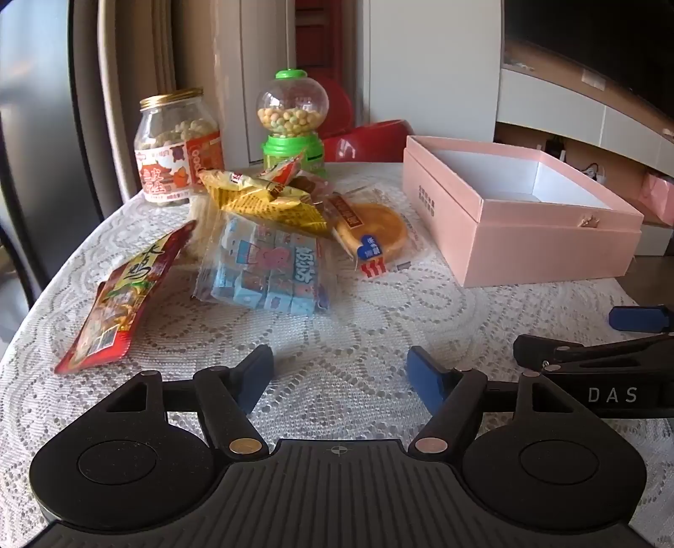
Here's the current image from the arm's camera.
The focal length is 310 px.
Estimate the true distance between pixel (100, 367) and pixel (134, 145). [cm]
~30.0 cm
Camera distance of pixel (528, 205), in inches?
The camera is 6.9 in from pixel (528, 205).
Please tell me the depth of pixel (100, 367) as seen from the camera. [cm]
14.8 cm.
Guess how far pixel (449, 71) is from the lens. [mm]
I'd say 763 mm.
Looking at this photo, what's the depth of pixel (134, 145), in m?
I'd estimate 0.313 m.
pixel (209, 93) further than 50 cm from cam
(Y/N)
Y
